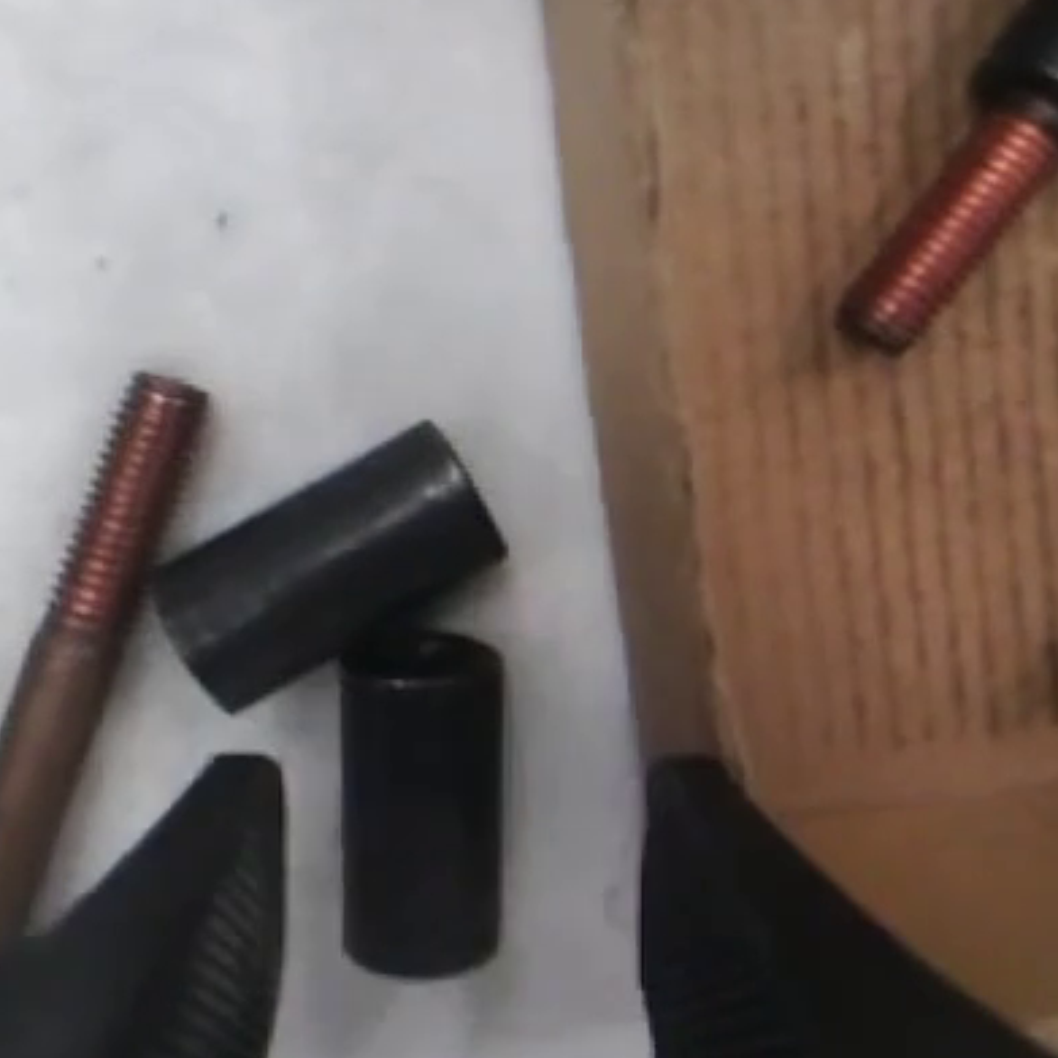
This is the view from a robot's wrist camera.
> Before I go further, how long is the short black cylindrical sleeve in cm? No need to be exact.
4 cm
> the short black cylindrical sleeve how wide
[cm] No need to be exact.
2 cm
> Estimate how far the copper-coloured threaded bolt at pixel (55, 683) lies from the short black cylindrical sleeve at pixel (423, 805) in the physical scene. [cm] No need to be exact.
4 cm
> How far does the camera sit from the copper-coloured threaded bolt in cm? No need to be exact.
14 cm
